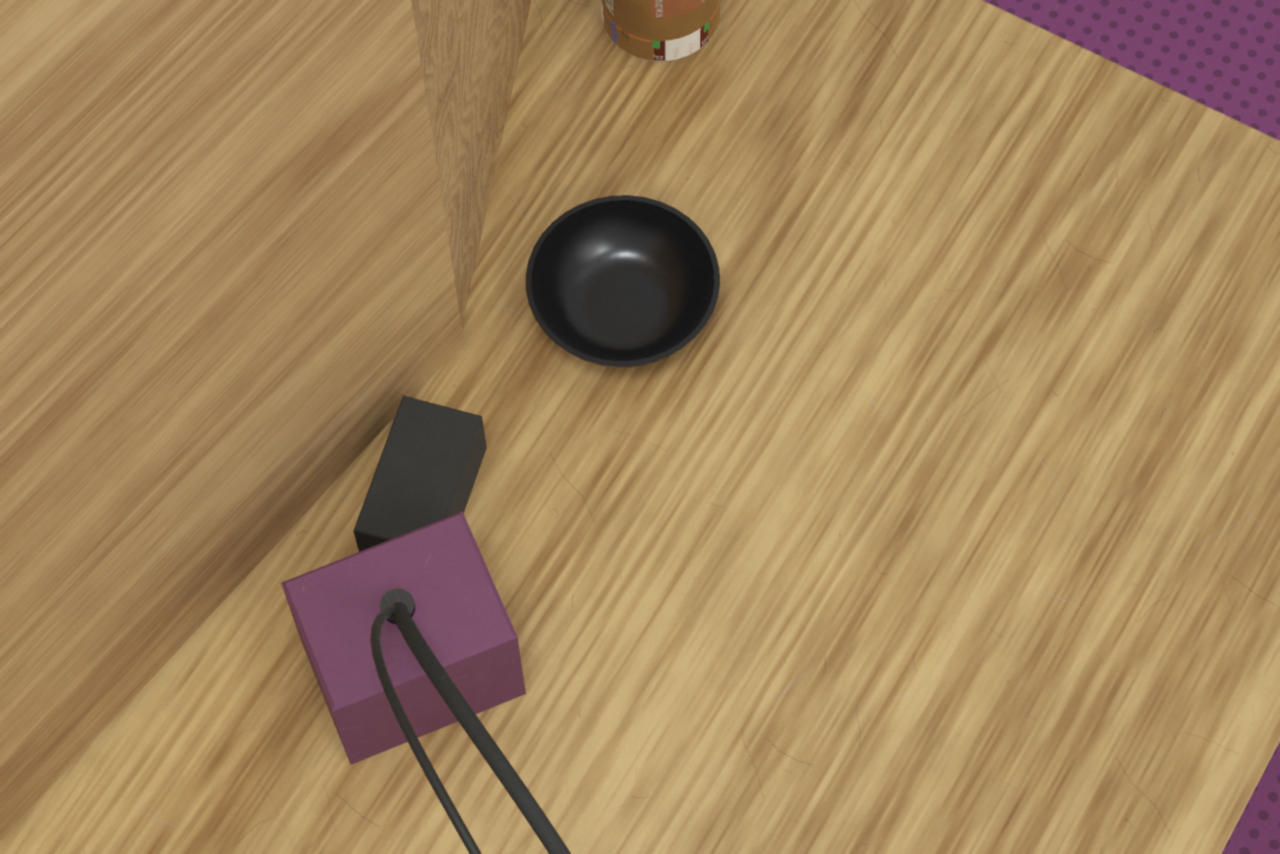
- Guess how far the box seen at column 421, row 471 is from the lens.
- About 4.5 feet from the camera.
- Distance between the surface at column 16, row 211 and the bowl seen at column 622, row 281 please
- Roughly 1.7 feet in a straight line.
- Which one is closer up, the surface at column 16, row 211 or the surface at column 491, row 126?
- The surface at column 16, row 211 is in front.
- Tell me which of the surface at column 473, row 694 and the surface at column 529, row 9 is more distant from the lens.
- The surface at column 529, row 9.
